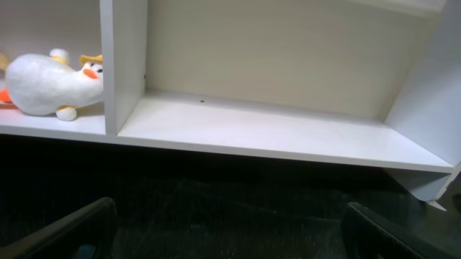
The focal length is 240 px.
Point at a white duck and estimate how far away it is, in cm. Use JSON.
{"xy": [54, 82], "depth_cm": 29.2}
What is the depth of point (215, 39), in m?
0.446
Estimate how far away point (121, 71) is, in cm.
30.4
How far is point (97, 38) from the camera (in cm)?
41.6
